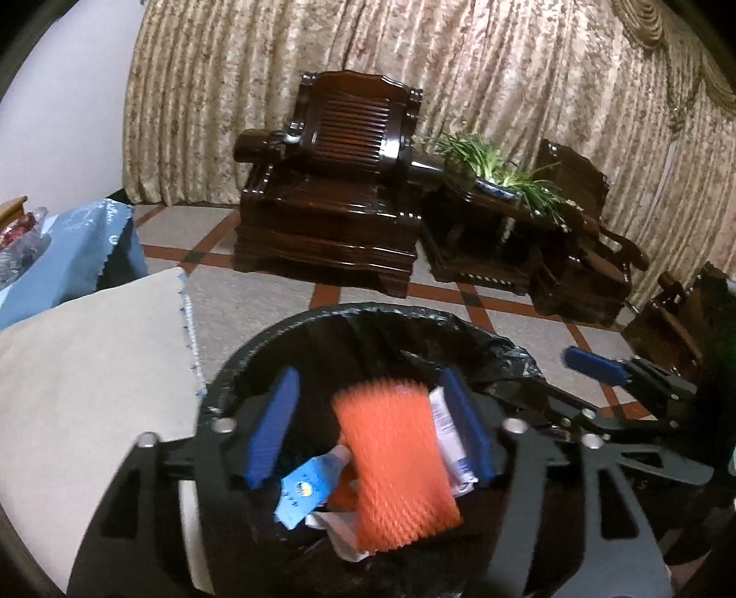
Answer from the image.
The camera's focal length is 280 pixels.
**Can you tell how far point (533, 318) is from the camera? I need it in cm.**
135.7

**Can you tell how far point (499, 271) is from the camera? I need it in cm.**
146.5

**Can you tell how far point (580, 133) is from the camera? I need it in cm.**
138.1

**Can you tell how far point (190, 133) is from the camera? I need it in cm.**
141.3

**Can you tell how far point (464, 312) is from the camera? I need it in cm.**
127.0

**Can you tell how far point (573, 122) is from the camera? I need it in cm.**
133.9

